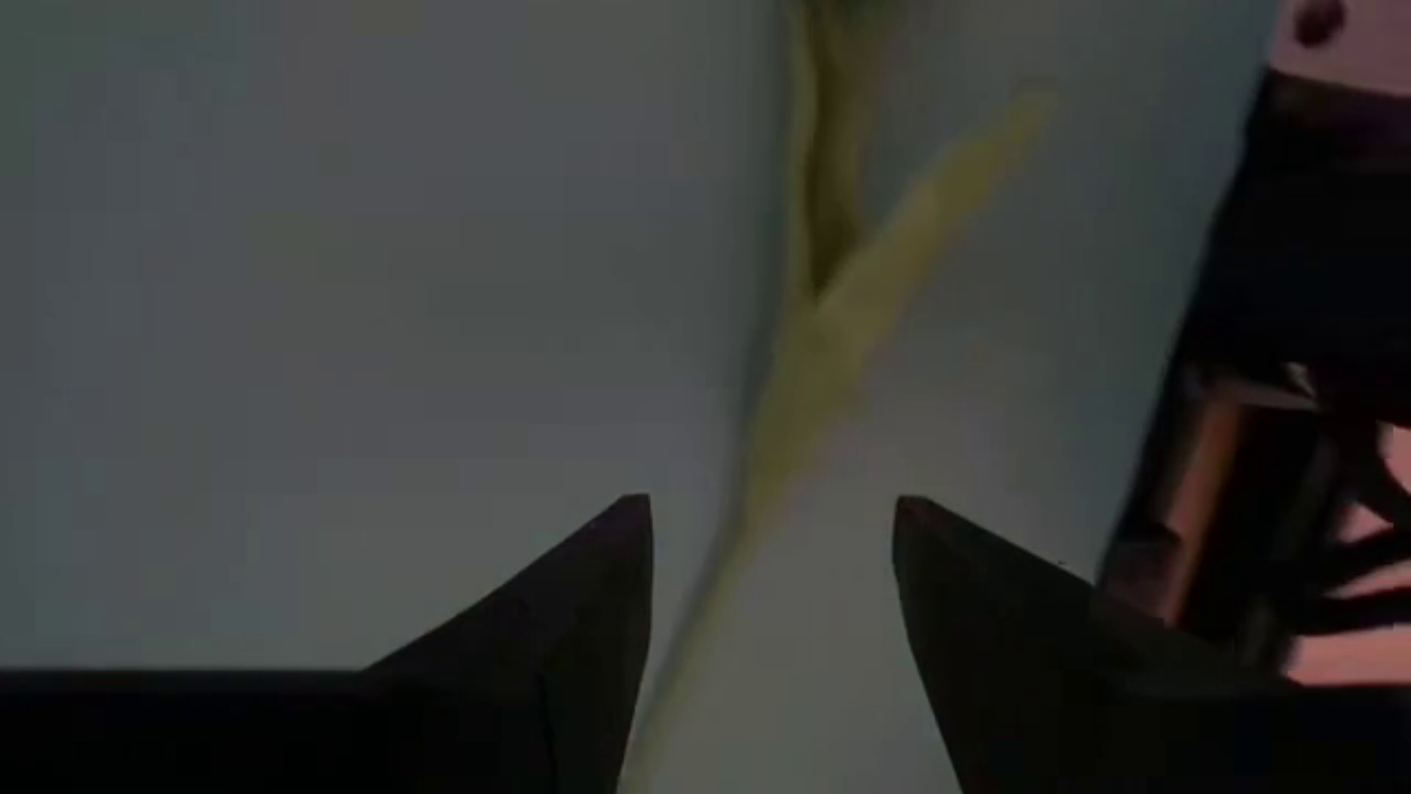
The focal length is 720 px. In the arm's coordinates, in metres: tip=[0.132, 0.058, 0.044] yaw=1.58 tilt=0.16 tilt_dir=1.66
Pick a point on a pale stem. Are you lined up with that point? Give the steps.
Pale stem: pixel (805, 376)
Spot straight below the gripper: (724, 410)
Gap right in the picture ≈ 0.017 m
Gap up in the picture ≈ 0.007 m
Picture right, in the arm's axes = (cos(yaw), sin(yaw)) = (cos(1.58), sin(1.58)) = (-0.009, 1.000)
Picture up, in the arm's axes = (-sin(yaw), cos(yaw)) = (-1.000, -0.009)
Move = gap right * picture right + gap up * picture up = 0.017 * (-0.009, 1.000) + 0.007 * (-1.000, -0.009) = (-0.007, 0.017) m
Target = tip + move = (0.132, 0.058) + (-0.007, 0.017) = (0.125, 0.075) m
Length of the move = sqrt((-0.007)^2 + 0.017^2) = 0.018 m
Lined up (within 0.02 m)? 0.018 < 0.02, so yes
